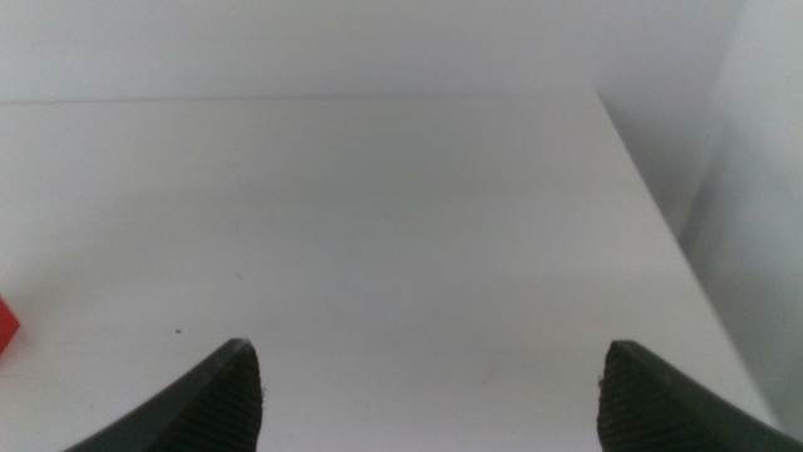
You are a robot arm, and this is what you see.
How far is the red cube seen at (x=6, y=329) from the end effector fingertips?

0.381 m

